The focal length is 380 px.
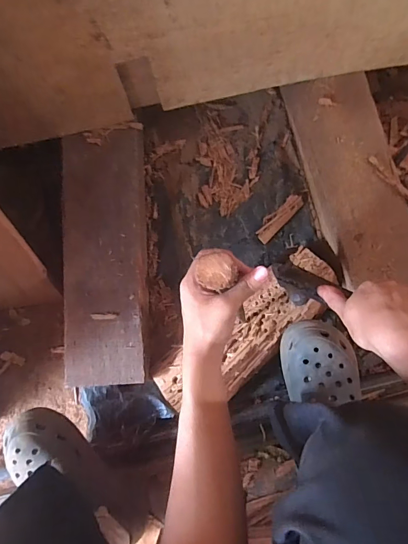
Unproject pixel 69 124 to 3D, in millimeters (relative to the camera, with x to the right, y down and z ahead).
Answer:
(-201, -220, 564)

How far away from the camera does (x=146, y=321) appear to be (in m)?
0.564

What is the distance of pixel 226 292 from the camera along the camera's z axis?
0.385m

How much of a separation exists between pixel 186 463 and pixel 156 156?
1.567ft

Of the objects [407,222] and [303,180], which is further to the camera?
[303,180]

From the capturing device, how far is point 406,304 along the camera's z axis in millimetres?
351

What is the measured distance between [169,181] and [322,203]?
25.1 cm

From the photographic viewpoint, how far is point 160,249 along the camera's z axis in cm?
62.5

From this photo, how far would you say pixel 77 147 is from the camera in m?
0.576

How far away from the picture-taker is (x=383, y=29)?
20.32 inches

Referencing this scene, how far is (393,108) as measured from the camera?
65.1 centimetres

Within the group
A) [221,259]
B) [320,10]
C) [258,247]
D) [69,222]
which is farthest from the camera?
[258,247]

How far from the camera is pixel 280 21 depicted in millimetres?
471

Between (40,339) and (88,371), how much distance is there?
0.529ft

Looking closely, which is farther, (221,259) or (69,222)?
(69,222)

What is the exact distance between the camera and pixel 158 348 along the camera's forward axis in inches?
23.60

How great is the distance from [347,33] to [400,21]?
72 millimetres

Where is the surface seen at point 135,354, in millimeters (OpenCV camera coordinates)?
(-97, 118, 540)

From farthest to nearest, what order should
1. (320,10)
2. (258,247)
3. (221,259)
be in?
(258,247) > (320,10) > (221,259)

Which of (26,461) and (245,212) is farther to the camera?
(245,212)

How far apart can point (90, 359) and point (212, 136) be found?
1.352 ft

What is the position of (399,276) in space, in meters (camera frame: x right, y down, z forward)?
(0.286, 0.007, 0.553)

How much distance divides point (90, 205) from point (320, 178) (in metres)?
0.352
